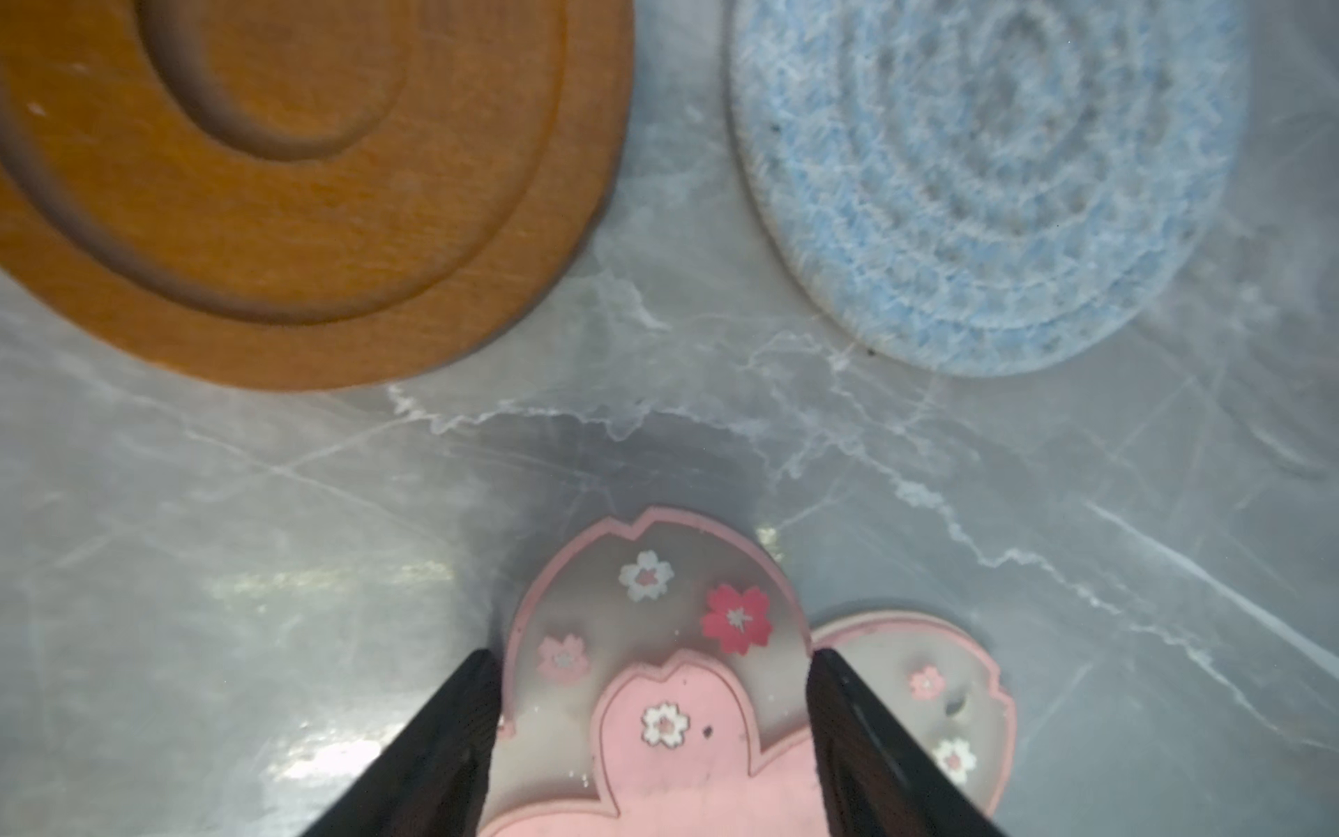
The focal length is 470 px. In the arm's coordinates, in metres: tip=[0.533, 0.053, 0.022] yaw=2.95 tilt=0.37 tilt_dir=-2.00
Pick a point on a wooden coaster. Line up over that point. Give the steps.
Wooden coaster: pixel (300, 193)
Where the gripper would land: (647, 664)
Offset right in the image ≈ -0.057 m
Offset up in the image ≈ 0.085 m
Image right, in the arm's axes = (cos(yaw), sin(yaw)) = (cos(2.95), sin(2.95)) = (-0.982, 0.190)
Image up, in the arm's axes = (-sin(yaw), cos(yaw)) = (-0.190, -0.982)
Move = offset right × image right + offset up × image up = -0.057 × (-0.982, 0.190) + 0.085 × (-0.190, -0.982) = (0.040, -0.094) m
Target = tip + move = (0.533, 0.053) + (0.040, -0.094) = (0.573, -0.041) m
Length of the move = √(0.040² + (-0.094)²) = 0.102 m
Lined up before moving (within 0.02 m)? 0.102 ≥ 0.02, so no
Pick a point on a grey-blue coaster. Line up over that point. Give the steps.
Grey-blue coaster: pixel (987, 152)
Where the gripper would land: (647, 664)
Offset right in the image ≈ 0.066 m
Offset up in the image ≈ 0.096 m
Image right, in the arm's axes = (cos(yaw), sin(yaw)) = (cos(2.95), sin(2.95)) = (-0.982, 0.190)
Image up, in the arm's axes = (-sin(yaw), cos(yaw)) = (-0.190, -0.982)
Move = offset right × image right + offset up × image up = 0.066 × (-0.982, 0.190) + 0.096 × (-0.190, -0.982) = (-0.083, -0.082) m
Target = tip + move = (0.533, 0.053) + (-0.083, -0.082) = (0.450, -0.029) m
Length of the move = √((-0.083)² + (-0.082)²) = 0.117 m
Lined up before moving (within 0.02 m)? 0.117 ≥ 0.02, so no
